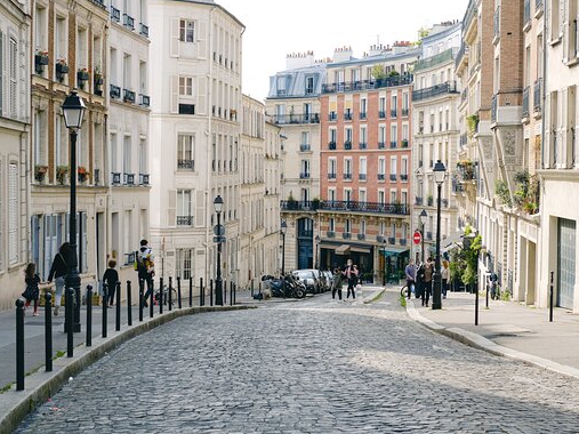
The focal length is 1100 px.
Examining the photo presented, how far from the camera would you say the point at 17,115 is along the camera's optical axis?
2588 centimetres

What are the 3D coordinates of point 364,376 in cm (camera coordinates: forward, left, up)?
(1300, -89, -188)

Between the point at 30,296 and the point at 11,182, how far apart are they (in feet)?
14.4

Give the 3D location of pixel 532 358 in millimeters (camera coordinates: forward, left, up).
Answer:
(15741, -3491, -2024)

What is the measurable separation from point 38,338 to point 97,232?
2163 cm

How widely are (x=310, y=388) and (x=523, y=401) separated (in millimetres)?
2284

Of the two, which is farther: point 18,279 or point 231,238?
point 231,238

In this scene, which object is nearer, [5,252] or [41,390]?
[41,390]

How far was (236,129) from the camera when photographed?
216ft

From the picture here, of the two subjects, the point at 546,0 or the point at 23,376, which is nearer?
the point at 23,376

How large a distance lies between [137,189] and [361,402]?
33.2m

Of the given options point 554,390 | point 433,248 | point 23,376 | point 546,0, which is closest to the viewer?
point 23,376

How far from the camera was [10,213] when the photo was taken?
994 inches

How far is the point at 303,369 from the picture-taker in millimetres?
13591

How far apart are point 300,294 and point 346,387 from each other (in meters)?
42.5

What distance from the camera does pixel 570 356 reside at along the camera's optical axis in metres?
15.7

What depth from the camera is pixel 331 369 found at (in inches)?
537

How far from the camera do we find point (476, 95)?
51.8m

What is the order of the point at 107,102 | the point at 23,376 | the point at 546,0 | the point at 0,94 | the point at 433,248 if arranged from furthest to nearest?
the point at 433,248 → the point at 107,102 → the point at 546,0 → the point at 0,94 → the point at 23,376

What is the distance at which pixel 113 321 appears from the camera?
67.8 ft

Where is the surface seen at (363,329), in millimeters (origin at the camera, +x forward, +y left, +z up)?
(21039, -1421, -2154)

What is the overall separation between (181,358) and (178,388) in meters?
3.13

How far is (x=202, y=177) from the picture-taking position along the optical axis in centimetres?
5783
